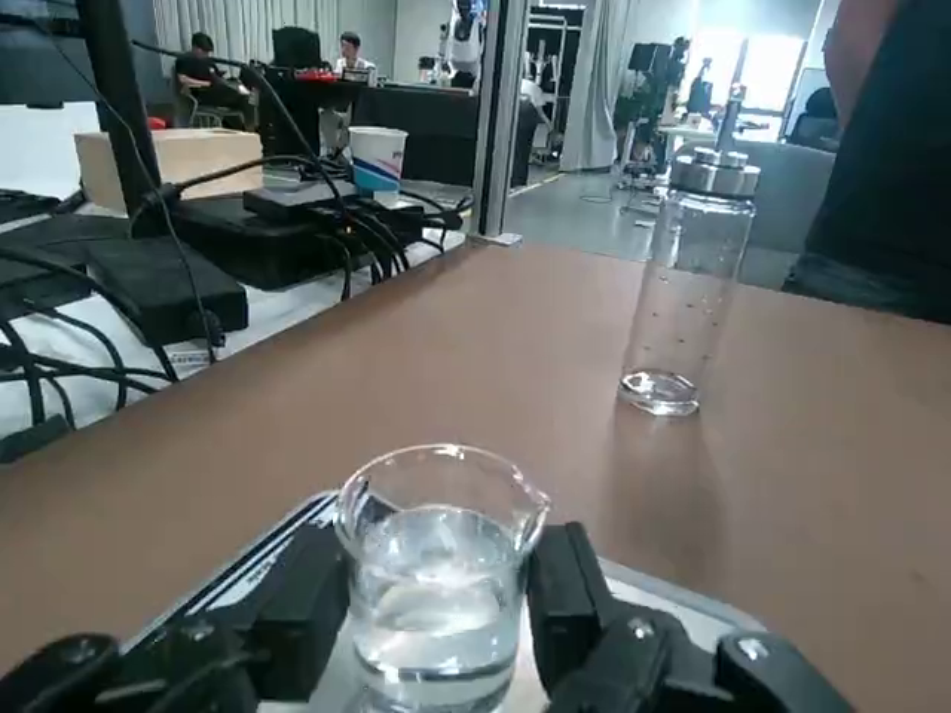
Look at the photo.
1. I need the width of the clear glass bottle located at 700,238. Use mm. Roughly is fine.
~56 millimetres.
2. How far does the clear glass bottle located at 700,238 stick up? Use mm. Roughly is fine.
~166 millimetres.
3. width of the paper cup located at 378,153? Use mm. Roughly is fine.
~65 millimetres.
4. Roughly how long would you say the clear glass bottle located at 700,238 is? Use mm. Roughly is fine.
~173 millimetres.
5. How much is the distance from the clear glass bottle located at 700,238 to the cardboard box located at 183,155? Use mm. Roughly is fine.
~746 millimetres.
